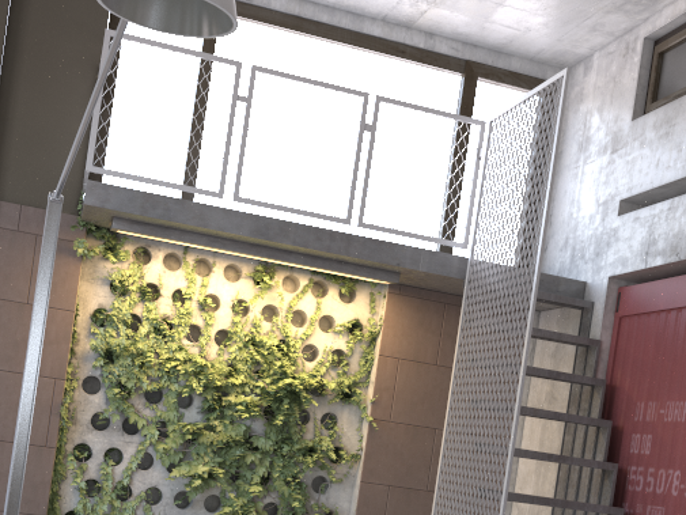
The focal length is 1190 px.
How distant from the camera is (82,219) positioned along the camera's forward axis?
8.84 m

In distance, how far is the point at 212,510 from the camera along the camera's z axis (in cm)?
930

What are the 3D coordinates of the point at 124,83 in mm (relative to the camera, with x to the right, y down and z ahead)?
(-1606, -1248, 9384)

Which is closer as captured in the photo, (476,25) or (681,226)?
(681,226)

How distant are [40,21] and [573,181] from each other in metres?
4.14

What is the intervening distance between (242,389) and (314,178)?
175cm

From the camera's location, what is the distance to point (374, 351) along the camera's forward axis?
9530mm

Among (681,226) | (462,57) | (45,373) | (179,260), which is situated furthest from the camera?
(462,57)

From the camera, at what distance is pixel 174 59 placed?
9.49m

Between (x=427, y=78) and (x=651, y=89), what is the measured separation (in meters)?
1.95

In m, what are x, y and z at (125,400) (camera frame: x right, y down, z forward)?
(-1.63, 1.07, 9.06)

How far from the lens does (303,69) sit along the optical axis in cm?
972

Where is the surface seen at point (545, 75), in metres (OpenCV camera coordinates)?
(1.68, -1.48, 10.19)

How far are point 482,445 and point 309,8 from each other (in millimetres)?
3902

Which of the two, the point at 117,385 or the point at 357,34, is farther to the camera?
the point at 357,34

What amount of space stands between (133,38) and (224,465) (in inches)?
123

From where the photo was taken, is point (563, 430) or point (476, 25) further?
point (476, 25)

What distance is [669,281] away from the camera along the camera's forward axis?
26.0 feet

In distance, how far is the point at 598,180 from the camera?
9178 mm

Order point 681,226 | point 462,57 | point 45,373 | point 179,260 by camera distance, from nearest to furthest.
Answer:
1. point 681,226
2. point 45,373
3. point 179,260
4. point 462,57

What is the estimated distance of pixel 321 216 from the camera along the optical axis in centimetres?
856

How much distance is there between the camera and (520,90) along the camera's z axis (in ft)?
33.3

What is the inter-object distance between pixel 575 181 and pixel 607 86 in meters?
0.76
